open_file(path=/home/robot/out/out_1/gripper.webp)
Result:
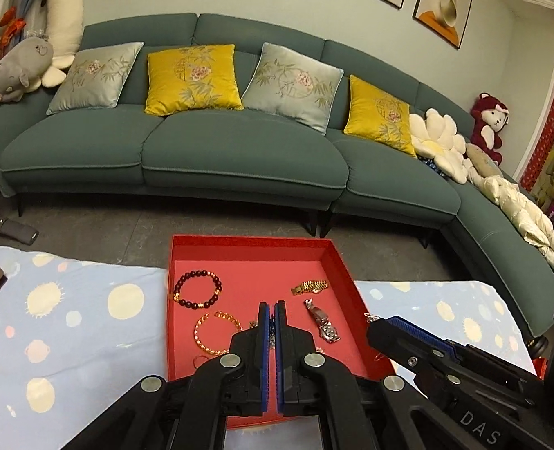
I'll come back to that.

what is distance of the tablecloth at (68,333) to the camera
Its depth is about 8 inches.
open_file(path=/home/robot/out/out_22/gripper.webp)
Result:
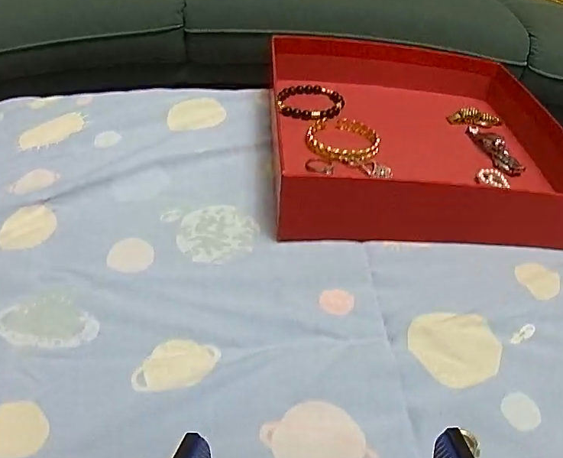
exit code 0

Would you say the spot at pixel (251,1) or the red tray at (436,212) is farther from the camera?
The spot at pixel (251,1) is further away.
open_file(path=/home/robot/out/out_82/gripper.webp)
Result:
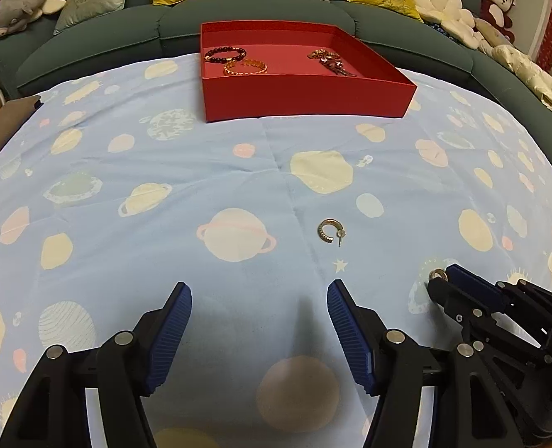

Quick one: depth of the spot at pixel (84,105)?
It's 10 inches away.
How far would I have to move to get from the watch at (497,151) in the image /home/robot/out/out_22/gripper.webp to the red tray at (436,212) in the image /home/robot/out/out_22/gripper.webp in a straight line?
approx 6 inches
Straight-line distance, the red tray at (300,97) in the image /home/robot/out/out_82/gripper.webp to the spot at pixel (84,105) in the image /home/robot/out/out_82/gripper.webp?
Best guess: 11 inches.
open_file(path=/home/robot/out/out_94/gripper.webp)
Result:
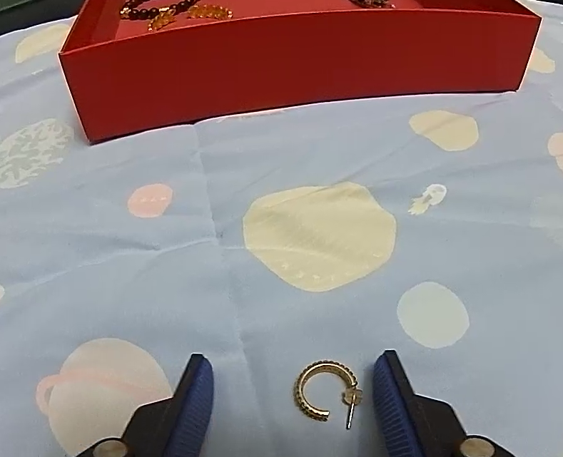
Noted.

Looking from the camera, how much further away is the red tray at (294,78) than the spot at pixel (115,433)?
by 3 inches
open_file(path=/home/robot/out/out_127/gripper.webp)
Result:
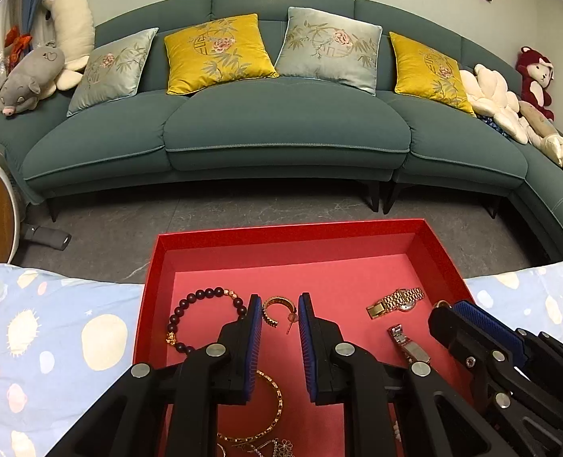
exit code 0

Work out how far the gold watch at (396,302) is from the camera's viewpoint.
7 inches.
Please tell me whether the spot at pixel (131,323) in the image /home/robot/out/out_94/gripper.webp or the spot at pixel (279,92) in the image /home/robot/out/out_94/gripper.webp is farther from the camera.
It's the spot at pixel (279,92) in the image /home/robot/out/out_94/gripper.webp.
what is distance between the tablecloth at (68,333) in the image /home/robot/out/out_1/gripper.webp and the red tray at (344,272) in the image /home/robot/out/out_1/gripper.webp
Straight line: 15 inches.
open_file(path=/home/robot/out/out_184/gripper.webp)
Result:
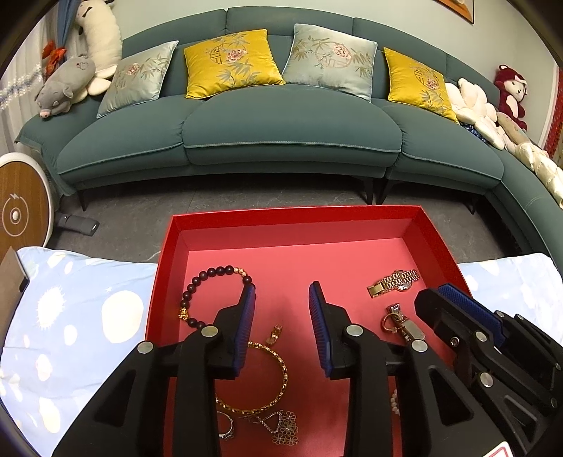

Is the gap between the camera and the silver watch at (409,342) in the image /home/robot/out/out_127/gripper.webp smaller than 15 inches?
Yes.
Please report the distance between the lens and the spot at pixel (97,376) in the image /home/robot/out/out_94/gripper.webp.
I'd say 5 inches.
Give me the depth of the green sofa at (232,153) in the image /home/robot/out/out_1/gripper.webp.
About 30 inches from the camera.
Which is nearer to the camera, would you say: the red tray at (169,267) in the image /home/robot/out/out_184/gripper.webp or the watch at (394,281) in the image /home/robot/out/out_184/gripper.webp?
the red tray
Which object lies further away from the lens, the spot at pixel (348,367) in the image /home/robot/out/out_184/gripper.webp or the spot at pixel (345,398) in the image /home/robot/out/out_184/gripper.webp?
The spot at pixel (345,398) in the image /home/robot/out/out_184/gripper.webp, I'd say.
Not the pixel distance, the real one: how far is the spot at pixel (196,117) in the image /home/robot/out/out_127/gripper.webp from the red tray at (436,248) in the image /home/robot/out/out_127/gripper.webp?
It comes to 25 inches.
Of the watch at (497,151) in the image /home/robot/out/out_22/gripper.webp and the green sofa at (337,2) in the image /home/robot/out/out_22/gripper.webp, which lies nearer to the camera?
The watch is in front.
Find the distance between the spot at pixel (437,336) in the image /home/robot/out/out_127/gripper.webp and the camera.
It's roughly 4 inches from the lens.
